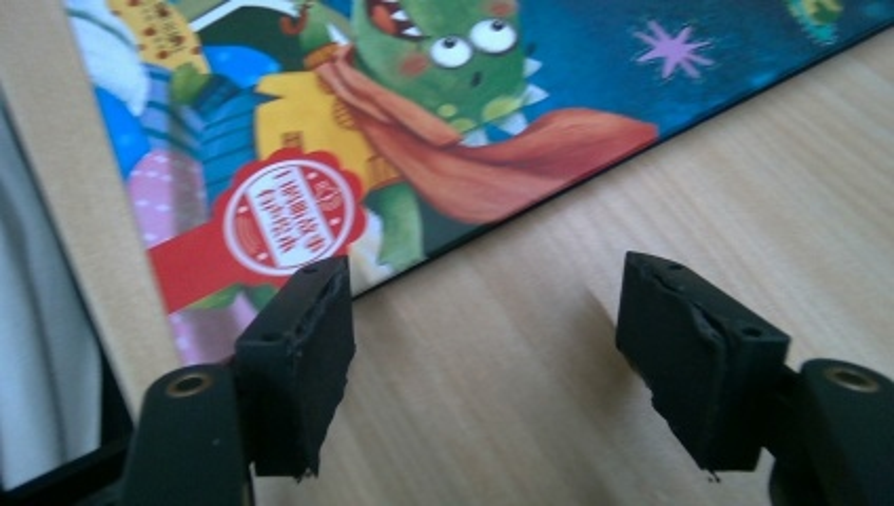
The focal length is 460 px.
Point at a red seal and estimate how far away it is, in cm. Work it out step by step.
Location: (287, 222)
Endpoints: (158, 275), (358, 179)
Size in pixels = √((358 − 158)² + (275 − 179)²) = 222 px
Physical size ≈ 5.2 cm
Depth = focal length × physical size ÷ size in pixels = 460 × 5.2 ÷ 222 = 10.8 cm
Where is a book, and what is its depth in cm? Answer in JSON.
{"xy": [336, 127], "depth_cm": 12.1}
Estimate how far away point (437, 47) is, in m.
0.129
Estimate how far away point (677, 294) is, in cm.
7.3
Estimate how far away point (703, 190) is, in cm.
12.1
